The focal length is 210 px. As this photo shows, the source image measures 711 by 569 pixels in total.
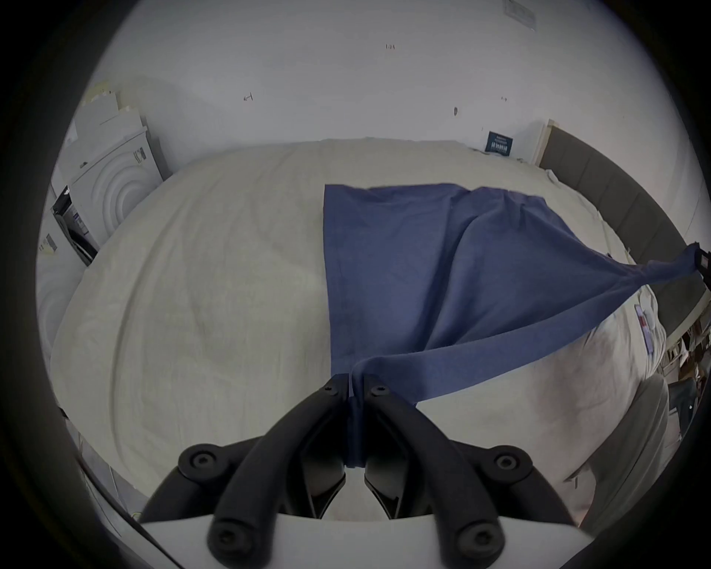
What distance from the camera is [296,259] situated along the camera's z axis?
0.29 m

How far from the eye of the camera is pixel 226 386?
7.24 inches

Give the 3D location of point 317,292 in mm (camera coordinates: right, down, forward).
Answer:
(-49, 9, 261)

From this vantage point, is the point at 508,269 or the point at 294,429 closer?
the point at 294,429

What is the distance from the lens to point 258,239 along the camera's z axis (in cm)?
32.2

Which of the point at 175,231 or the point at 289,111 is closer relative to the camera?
the point at 175,231

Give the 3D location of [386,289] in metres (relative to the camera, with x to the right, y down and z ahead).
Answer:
(0.038, 0.006, 0.257)

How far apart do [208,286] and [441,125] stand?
1130 millimetres

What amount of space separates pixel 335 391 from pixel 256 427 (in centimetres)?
14.8

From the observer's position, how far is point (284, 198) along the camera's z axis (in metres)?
0.40

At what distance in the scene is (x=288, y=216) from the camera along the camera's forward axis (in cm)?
36.0

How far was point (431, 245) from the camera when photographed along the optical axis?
0.30 m

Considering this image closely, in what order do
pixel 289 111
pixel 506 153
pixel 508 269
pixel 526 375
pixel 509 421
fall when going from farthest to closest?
pixel 506 153
pixel 289 111
pixel 508 269
pixel 526 375
pixel 509 421

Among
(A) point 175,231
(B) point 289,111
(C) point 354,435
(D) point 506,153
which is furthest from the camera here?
(D) point 506,153

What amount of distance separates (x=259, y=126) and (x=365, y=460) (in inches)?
46.18

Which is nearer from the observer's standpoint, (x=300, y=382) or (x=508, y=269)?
(x=300, y=382)

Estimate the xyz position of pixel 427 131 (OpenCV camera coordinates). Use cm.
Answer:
(34.6, -74.7, 80.7)

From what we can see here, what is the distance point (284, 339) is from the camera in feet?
0.73

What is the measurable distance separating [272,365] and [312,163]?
55.2 cm

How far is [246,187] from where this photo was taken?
44.8 centimetres

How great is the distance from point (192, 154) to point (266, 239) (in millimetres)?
1095

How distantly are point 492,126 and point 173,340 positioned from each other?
1.43 metres

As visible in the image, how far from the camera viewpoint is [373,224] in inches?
12.98
